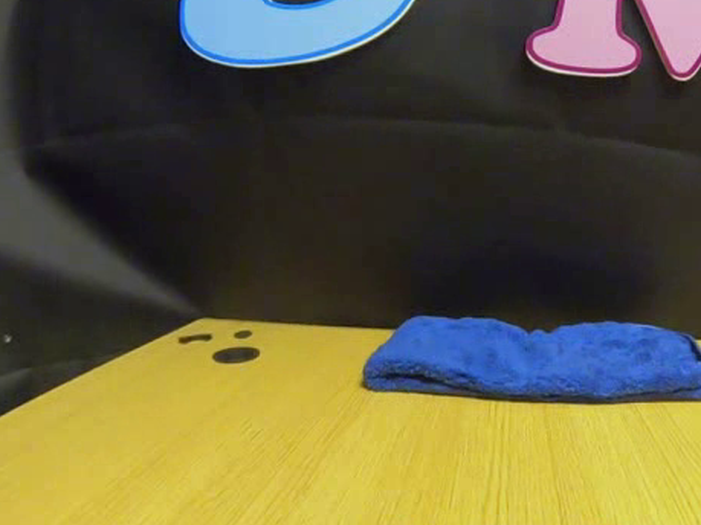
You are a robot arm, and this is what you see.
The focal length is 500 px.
- camera distance difference pixel (405, 254) vs pixel (553, 461): 27.4 centimetres
- camera depth of pixel (436, 502): 24.0 centimetres
- pixel (573, 186) camera distance: 45.8 centimetres
- pixel (541, 127) camera depth: 45.0 centimetres
- camera depth of pixel (668, 333): 43.4 centimetres
- pixel (623, 257) distance from lens: 46.4 centimetres
